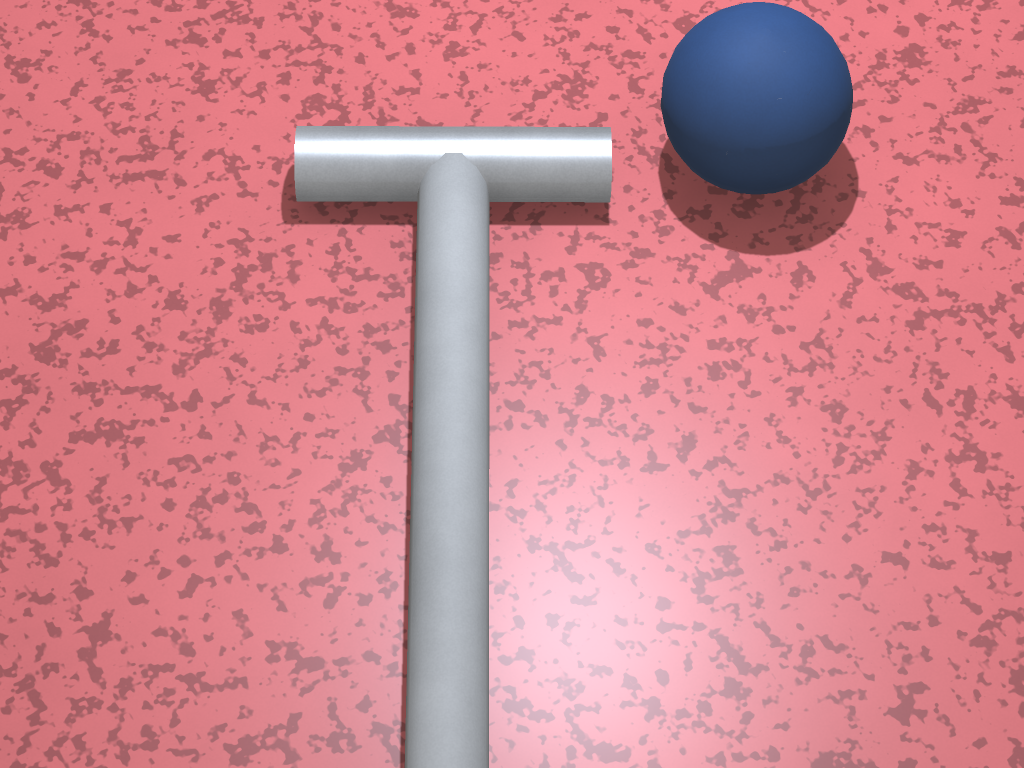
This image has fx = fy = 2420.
> Can you tell how far the point at (x=831, y=107) is from the camera (mm)? Leave out the unit.
819
> Along the viewing direction, how far away is the ball near (x=756, y=98) (mm)? Leave out the unit.
810
> How far is the hammer near (x=451, y=377) from where the picture was taken (mm)? Leave out the unit.
782
> Depth estimate for the point at (x=122, y=241), please. Report lengths in mm. Leave out the unit.
845
> Give me the depth of the point at (x=458, y=533). Report lengths in mm. Leave out the unit.
748
